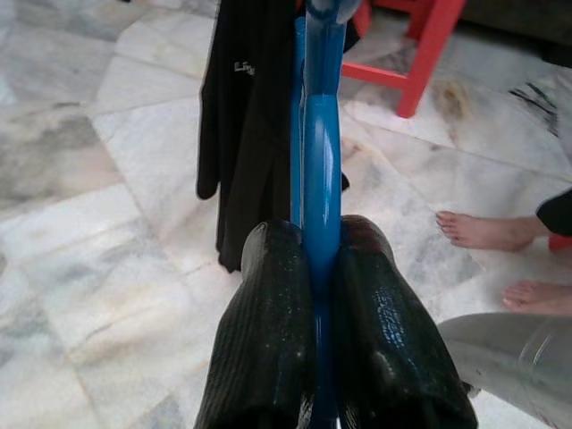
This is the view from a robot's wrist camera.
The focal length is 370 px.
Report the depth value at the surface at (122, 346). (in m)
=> 0.771 metres
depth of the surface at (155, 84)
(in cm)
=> 103.9 centimetres
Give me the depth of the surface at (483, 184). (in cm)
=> 103.6 centimetres
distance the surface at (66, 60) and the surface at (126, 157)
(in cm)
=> 38.6 centimetres
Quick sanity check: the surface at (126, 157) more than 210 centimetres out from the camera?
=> No
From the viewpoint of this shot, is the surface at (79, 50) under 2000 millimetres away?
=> Yes
